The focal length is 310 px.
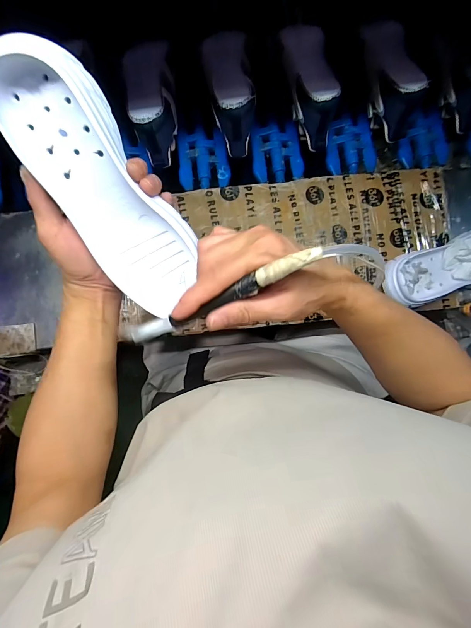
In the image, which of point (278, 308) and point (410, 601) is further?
point (278, 308)

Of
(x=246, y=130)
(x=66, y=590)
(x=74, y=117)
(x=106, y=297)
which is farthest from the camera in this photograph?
(x=246, y=130)

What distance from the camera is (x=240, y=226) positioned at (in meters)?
0.527

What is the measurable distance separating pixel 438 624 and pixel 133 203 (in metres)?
0.347

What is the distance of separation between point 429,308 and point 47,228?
0.585 meters

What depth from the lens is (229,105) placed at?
47.4cm

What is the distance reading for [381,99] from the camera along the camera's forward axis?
532 mm

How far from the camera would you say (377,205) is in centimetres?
53.6

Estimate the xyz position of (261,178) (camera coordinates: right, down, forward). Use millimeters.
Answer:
(48, -254, 576)

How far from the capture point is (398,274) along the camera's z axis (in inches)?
19.05

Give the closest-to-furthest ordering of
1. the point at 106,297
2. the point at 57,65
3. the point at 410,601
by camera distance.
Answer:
the point at 410,601
the point at 57,65
the point at 106,297

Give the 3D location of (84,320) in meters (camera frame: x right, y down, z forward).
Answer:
(-0.163, 0.007, 0.332)

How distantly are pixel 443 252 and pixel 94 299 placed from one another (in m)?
0.541

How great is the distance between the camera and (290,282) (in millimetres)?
243

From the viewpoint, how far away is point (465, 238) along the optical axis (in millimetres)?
517

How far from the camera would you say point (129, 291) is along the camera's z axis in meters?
0.324

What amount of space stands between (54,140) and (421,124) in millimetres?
649

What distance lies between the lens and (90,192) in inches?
11.25

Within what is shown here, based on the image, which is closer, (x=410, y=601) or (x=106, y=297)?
(x=410, y=601)

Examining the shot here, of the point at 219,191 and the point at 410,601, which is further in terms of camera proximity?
the point at 219,191

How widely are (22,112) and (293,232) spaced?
1.284ft

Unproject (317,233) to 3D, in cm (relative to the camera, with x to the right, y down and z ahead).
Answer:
(14.1, -13.9, 53.2)

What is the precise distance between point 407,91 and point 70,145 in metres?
0.516
